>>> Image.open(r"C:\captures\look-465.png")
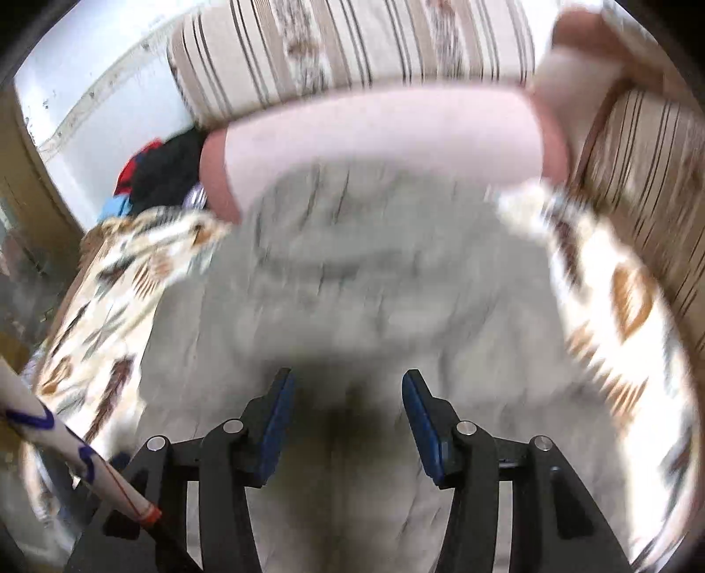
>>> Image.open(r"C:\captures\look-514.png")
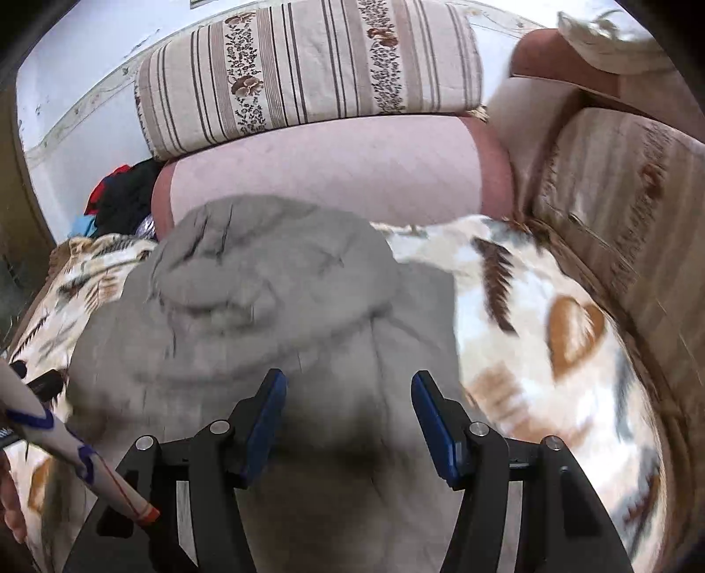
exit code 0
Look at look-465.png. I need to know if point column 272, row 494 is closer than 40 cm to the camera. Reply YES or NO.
YES.

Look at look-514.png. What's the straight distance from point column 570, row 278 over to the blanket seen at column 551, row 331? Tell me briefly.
About 14.3 cm, straight-line.

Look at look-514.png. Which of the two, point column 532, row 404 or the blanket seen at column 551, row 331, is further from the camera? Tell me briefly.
Probably the blanket seen at column 551, row 331.

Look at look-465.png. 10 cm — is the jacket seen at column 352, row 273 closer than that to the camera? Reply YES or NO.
NO.

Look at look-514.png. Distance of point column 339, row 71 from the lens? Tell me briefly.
The depth is 37.7 cm.

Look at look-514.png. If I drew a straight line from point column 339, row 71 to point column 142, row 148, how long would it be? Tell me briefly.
~66.2 cm

